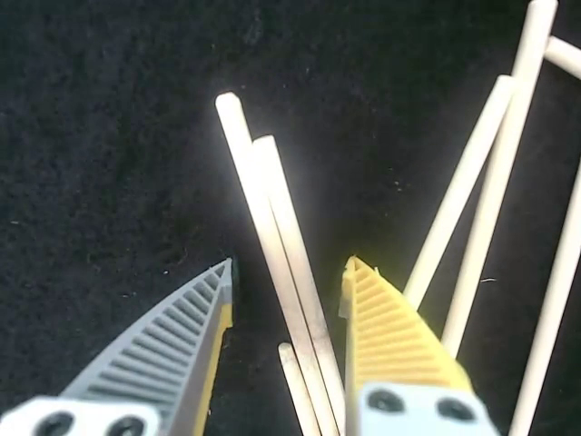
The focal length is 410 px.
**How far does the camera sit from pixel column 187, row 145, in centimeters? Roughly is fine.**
around 11 cm

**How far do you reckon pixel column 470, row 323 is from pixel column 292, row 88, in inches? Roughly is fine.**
around 4 in

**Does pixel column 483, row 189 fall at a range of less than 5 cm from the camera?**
nope

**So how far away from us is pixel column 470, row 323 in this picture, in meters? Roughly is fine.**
around 0.13 m

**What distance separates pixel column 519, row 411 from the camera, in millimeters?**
around 147 mm

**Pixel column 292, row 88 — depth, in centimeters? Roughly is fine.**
around 10 cm

